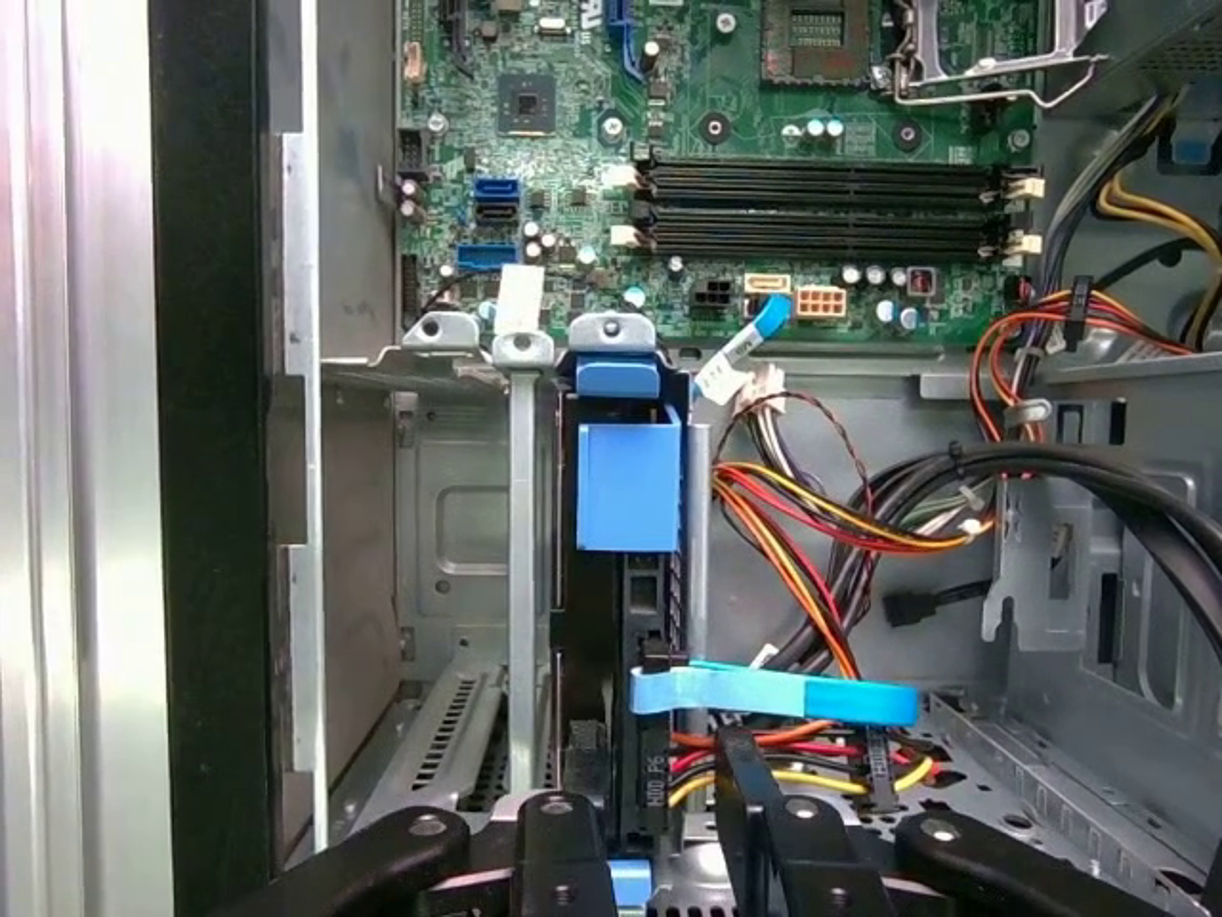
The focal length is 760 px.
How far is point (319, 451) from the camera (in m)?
0.143
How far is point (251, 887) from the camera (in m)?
0.140
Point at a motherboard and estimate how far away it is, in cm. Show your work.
Location: (694, 157)
Endpoints: (398, 172), (1030, 172)
Apparent size = 1030 - 398 = 632 px
Real size ≈ 23.6 cm
Distance = focal length × real size / apparent size = 760 × 23.6 / 632 = 28.4 cm
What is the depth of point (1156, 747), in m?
0.229
